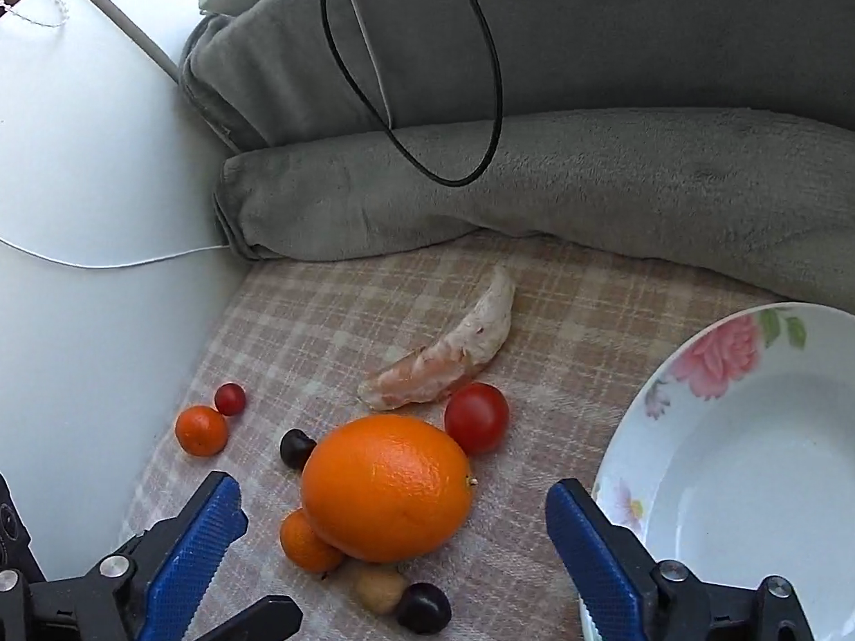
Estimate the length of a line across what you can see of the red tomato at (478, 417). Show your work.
Physical size ≈ 3.1 cm
Edges: (454, 391), (501, 442)
Size in the image = sqrt((501 - 454)^2 + (442 - 391)^2) = 69 px
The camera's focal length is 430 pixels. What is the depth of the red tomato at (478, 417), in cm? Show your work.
Depth = focal length * physical size / size in the image = 430 * 3.1 / 69 = 19.3 cm
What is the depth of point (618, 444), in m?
0.137
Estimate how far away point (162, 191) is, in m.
0.343
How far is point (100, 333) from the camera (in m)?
0.329
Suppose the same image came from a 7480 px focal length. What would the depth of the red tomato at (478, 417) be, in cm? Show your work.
Depth = focal length * physical size / size in the image = 7480 * 3.1 / 69 = 336.1 cm
